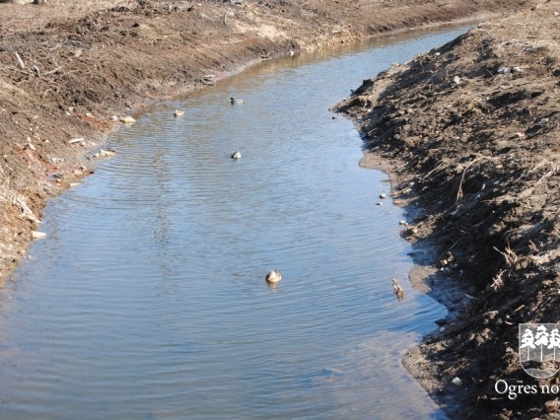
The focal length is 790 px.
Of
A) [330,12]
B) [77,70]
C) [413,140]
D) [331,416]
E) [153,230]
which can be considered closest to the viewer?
[331,416]

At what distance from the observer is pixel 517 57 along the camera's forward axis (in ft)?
55.2

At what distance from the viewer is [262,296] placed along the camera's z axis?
368 inches

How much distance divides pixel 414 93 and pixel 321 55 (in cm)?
1133

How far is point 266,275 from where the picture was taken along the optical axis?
9820mm

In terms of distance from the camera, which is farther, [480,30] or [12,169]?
[480,30]

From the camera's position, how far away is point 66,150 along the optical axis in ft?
50.5

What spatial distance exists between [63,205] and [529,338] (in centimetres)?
829

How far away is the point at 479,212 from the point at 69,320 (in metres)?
5.31

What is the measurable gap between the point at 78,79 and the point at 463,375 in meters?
14.1

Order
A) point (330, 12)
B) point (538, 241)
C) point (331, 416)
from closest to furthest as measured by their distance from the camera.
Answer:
point (331, 416), point (538, 241), point (330, 12)

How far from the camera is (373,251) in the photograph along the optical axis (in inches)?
420

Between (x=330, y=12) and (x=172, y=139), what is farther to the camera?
(x=330, y=12)

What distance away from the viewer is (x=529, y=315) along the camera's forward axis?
23.6 feet

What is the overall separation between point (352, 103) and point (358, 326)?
39.2 ft

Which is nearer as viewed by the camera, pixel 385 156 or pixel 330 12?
pixel 385 156

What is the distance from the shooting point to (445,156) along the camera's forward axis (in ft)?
43.7

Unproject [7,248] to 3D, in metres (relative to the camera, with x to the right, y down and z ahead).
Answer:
(-3.62, 0.52, 10.51)

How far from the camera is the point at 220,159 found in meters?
15.5

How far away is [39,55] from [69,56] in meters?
0.93

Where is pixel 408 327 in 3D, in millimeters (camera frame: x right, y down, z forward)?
(1376, 1260, 8461)

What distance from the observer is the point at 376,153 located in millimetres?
15648

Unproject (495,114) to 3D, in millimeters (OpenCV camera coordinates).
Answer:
(3796, -1676, 13937)
